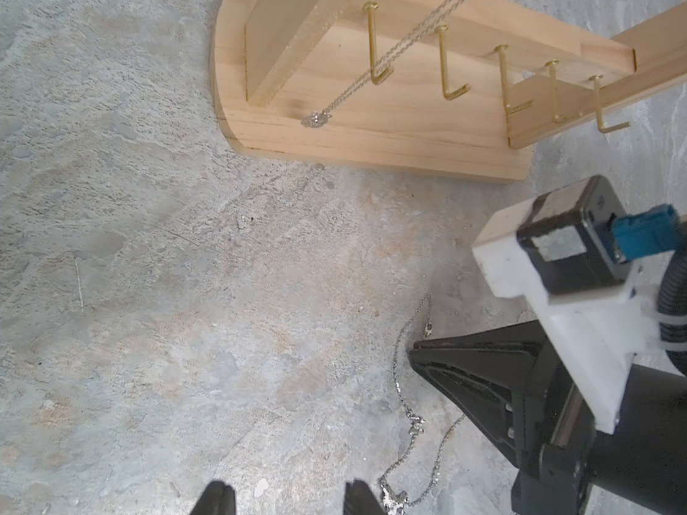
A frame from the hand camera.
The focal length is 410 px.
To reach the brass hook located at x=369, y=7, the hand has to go right.
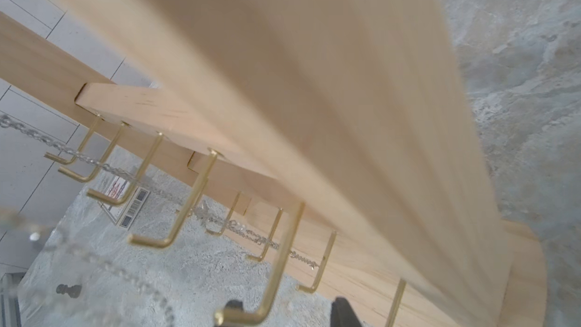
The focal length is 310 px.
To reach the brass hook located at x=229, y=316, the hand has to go left.
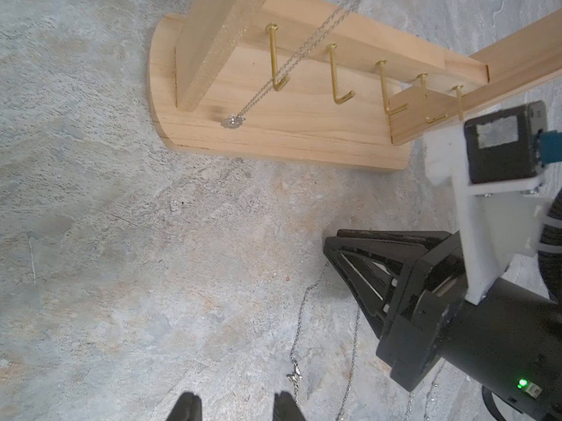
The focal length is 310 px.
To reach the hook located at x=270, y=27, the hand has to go right.
